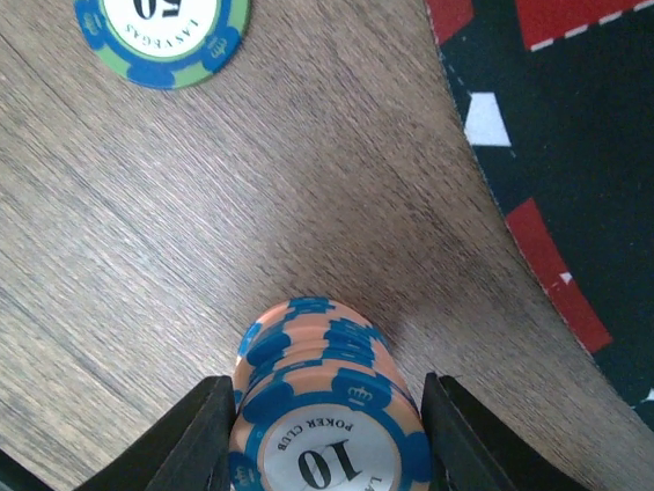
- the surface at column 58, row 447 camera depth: 132 mm
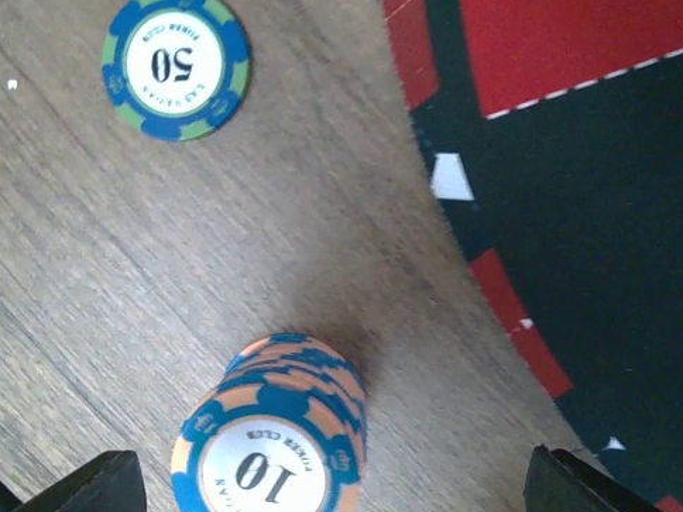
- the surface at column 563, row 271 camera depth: 146 mm
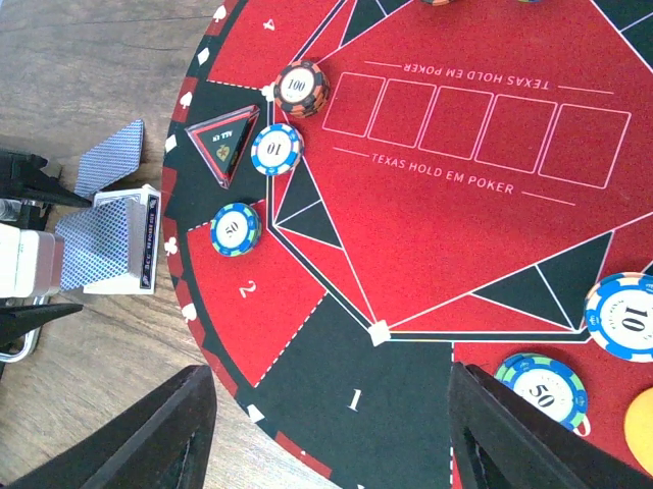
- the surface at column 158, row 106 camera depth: 371 mm
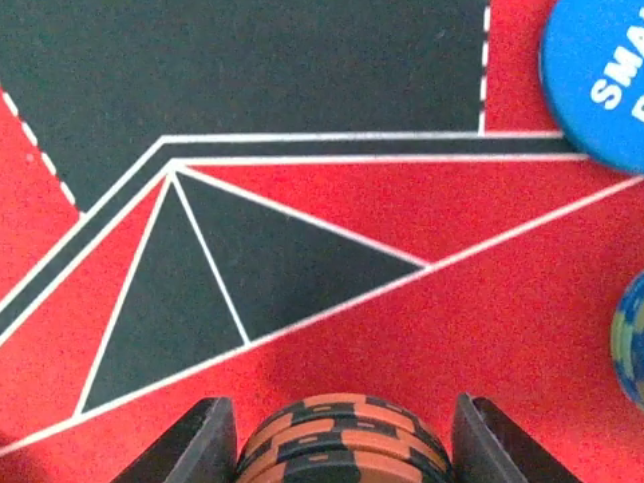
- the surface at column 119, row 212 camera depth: 113 mm
